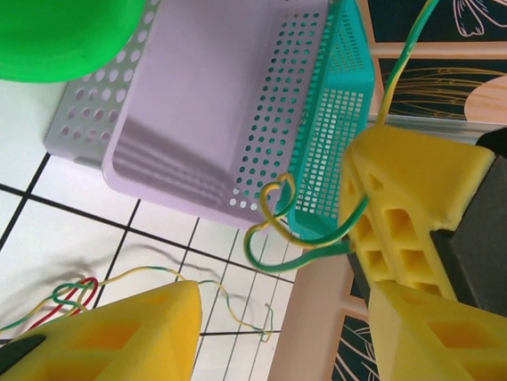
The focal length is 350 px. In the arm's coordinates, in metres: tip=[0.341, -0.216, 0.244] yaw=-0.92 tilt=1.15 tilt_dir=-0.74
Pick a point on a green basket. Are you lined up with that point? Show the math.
Green basket: at (70, 6)
Where the gripper would land if lowered straight down: left of the image
Gap right in the image ~ 0.066 m
Gap up in the image ~ 0.089 m
Image right, in the arm's axes = (cos(yaw), sin(yaw)) = (cos(-0.92), sin(-0.92)) = (0.606, -0.796)
Image up, in the arm's axes = (-sin(yaw), cos(yaw)) = (0.796, 0.606)
Move = gap right * image right + gap up * image up = 0.066 * (0.606, -0.796) + 0.089 * (0.796, 0.606) = (0.111, 0.001) m
Target = tip + move = (0.341, -0.216) + (0.111, 0.001) = (0.452, -0.215) m
Distance to move = sqrt(0.111**2 + 0.001**2) = 0.111 m
Lined up (within 0.02 m)? 0.111 >= 0.02, so no
